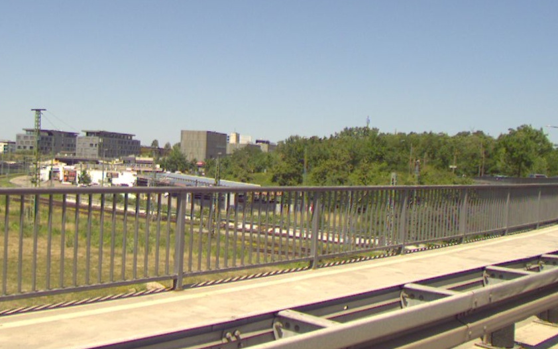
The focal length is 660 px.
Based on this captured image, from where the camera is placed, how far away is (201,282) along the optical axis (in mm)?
49813

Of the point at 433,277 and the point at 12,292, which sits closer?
the point at 433,277

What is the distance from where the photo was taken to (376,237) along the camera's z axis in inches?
377

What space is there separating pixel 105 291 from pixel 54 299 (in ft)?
16.1

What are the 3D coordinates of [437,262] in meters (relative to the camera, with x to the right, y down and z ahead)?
(2.06, 1.14, 9.44)

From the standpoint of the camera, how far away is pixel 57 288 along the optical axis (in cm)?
4391

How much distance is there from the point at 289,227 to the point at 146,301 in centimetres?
3587

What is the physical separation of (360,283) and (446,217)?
4.39 meters

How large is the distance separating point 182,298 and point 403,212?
115 feet

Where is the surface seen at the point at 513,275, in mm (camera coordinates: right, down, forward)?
(1765, 753, 5530)

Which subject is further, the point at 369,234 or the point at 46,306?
the point at 46,306

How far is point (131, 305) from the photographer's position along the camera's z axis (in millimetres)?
40185

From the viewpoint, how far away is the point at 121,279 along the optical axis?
4860 cm

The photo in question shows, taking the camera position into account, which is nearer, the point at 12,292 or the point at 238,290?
the point at 12,292

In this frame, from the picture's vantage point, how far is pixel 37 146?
238 ft

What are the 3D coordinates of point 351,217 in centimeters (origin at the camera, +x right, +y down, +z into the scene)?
(89, 54, 884)

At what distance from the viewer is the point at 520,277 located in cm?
537

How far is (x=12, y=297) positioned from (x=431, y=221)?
35263mm

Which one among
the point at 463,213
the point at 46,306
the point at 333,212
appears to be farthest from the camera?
the point at 46,306

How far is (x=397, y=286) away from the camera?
298 inches

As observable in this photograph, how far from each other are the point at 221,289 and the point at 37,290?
1333cm

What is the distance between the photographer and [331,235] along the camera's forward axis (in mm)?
8711

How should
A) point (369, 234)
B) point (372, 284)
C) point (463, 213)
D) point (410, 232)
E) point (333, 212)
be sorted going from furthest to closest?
point (463, 213) → point (410, 232) → point (369, 234) → point (333, 212) → point (372, 284)
